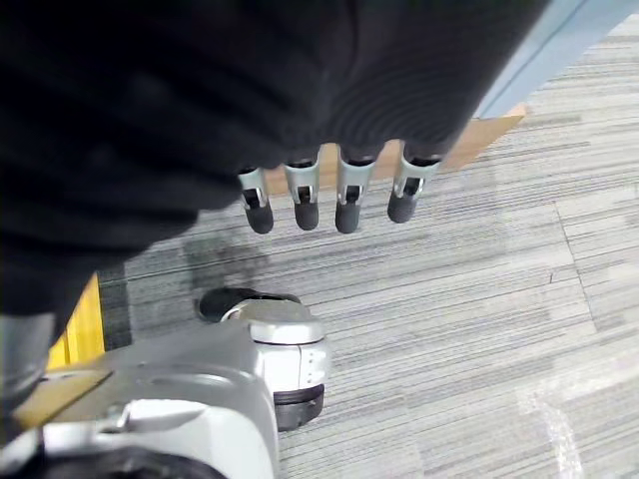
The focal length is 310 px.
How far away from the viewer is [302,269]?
603 mm

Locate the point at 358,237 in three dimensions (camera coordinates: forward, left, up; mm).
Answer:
(635, -110, 36)

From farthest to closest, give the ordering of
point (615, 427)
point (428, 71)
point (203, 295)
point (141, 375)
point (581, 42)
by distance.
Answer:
point (615, 427) > point (203, 295) > point (581, 42) > point (141, 375) > point (428, 71)

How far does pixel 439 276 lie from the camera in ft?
2.10

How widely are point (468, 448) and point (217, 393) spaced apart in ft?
2.17

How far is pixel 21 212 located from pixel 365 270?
594 millimetres

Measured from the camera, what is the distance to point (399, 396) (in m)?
0.61

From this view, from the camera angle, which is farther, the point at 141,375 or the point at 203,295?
the point at 203,295

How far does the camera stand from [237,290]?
58.0cm

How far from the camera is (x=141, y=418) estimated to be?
0.392 ft

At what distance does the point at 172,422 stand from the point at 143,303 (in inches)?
19.49

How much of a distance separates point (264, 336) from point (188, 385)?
5.14 inches

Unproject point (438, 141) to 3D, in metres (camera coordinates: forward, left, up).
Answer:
(0.096, -0.041, 0.035)

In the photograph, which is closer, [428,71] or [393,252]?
[428,71]

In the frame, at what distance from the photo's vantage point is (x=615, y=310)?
0.69 metres

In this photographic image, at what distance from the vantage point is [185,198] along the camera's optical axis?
76mm

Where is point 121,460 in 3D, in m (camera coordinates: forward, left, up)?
(0.111, 0.064, -0.072)

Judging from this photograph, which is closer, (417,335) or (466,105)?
(466,105)

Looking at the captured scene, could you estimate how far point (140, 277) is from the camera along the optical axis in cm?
56.5

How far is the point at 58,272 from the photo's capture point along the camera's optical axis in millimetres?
82

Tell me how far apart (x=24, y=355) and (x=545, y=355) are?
32.64 inches

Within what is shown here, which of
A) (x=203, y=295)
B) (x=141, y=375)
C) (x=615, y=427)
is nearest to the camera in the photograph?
(x=141, y=375)

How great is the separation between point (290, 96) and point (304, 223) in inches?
5.36
